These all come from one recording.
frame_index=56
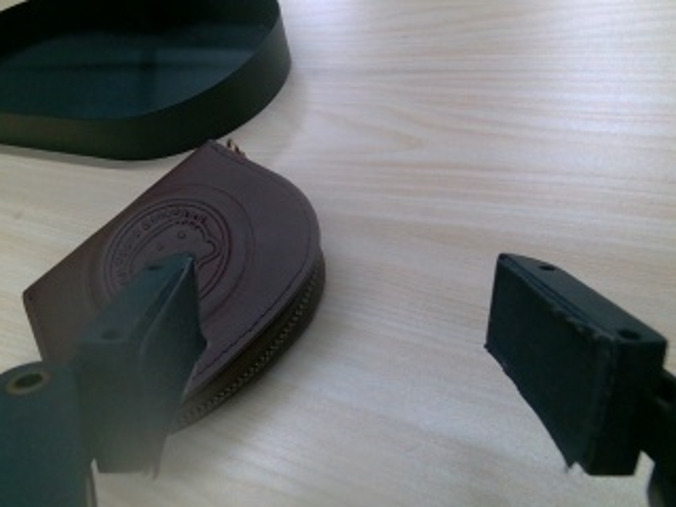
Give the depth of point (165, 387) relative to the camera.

around 8.0 cm

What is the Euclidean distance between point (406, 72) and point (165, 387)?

around 23.4 cm

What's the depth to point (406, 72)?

around 26.4 cm

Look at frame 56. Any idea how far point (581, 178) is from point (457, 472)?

around 13.1 cm

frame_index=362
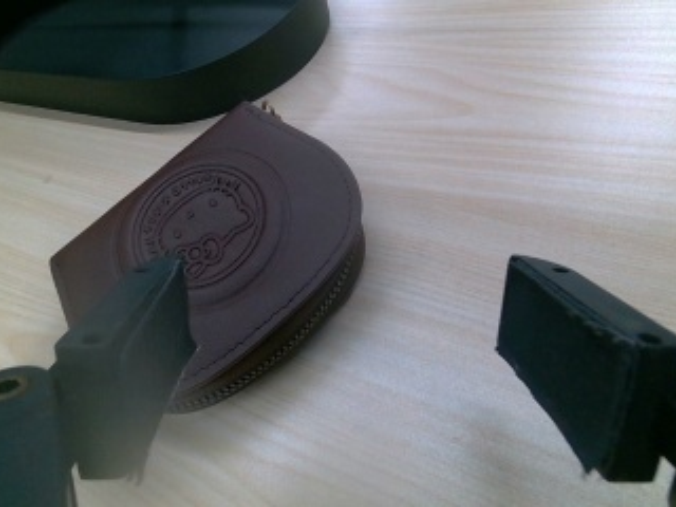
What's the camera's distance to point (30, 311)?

around 18.8 cm

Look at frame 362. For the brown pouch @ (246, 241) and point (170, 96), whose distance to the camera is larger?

point (170, 96)

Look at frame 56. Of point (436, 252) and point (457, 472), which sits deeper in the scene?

point (436, 252)

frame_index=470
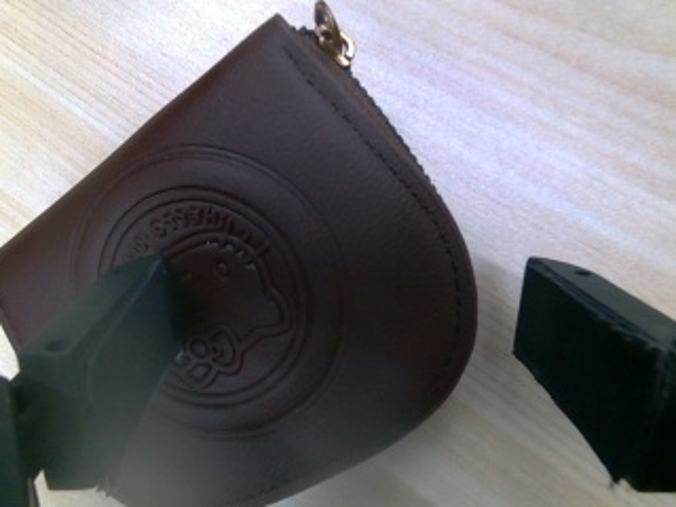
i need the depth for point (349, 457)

around 10.0 cm

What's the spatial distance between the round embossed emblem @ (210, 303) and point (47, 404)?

around 4.0 cm

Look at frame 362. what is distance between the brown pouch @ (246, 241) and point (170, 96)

around 12.5 cm

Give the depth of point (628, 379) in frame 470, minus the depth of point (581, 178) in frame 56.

-12.9 cm

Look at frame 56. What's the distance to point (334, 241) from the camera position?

around 19.7 cm

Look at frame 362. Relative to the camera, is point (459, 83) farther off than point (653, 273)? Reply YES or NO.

YES

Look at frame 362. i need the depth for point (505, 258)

around 16.4 cm

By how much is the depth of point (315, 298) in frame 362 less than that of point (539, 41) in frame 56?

11.7 cm

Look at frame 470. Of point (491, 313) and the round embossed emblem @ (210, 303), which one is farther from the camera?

point (491, 313)

